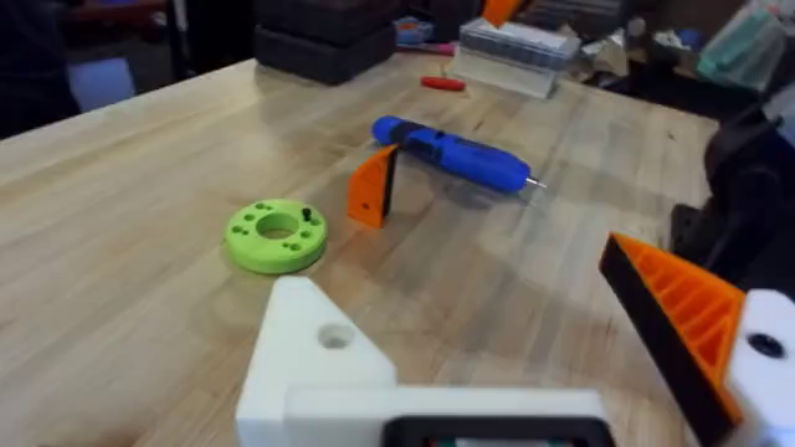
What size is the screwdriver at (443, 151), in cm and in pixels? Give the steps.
Real span ≈ 22.9 cm
Edge pixels: (372, 127), (544, 185)
Span in the image = √((544 − 372)² + (185 − 127)²) = 182 px
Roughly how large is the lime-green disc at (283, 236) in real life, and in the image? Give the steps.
Real span ≈ 8.7 cm
Edge pixels: (225, 236), (326, 236)
Span in the image = 326 − 225 = 101 px
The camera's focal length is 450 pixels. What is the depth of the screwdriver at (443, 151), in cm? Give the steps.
Distance = focal length × real span / span in the image = 450 × 22.9 / 182 = 56.6 cm
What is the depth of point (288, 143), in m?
0.58
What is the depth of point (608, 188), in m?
0.58
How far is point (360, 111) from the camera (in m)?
0.68
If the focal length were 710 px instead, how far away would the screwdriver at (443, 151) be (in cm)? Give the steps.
Distance = focal length × real span / span in the image = 710 × 22.9 / 182 = 89.3 cm
